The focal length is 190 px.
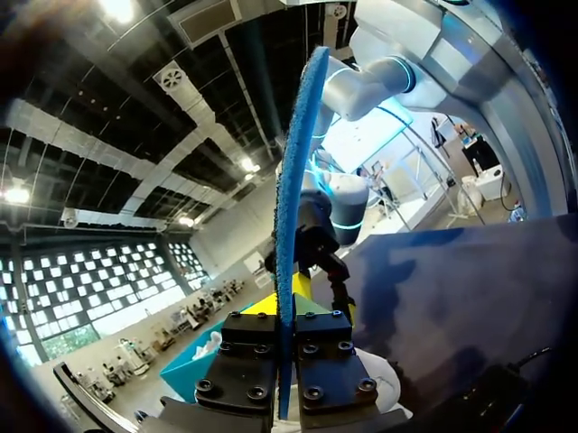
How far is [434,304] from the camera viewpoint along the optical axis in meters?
0.232

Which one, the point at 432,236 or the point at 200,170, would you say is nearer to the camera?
the point at 432,236

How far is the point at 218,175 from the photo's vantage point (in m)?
6.678

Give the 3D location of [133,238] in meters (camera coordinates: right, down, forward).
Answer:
(-6.327, 0.720, 5.960)

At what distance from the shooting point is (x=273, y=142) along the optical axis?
6665 mm

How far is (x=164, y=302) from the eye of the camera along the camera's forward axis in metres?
5.946

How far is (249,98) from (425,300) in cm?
562.0

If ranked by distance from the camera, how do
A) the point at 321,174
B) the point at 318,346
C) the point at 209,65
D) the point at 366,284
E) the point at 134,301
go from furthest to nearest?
the point at 134,301, the point at 209,65, the point at 366,284, the point at 321,174, the point at 318,346

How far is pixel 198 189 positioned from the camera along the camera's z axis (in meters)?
6.384

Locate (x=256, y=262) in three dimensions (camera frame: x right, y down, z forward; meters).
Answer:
(-1.193, 1.572, 7.158)

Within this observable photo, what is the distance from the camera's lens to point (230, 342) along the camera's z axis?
2.76 inches

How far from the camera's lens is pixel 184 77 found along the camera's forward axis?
270.3cm

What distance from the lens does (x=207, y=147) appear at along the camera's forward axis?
5.292 m

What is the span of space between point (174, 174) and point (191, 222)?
2.934m

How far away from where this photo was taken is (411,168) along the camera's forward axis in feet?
9.048

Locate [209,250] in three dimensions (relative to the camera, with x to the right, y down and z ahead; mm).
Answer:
(-3208, 1216, 7442)

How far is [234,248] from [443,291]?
7612 mm

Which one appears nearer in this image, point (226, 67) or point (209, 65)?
point (209, 65)

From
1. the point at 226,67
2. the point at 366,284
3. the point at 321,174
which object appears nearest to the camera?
the point at 321,174

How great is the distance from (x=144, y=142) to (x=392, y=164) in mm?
5786

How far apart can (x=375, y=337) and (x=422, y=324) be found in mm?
96

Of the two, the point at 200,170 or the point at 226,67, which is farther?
the point at 200,170

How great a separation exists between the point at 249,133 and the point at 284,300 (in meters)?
6.505
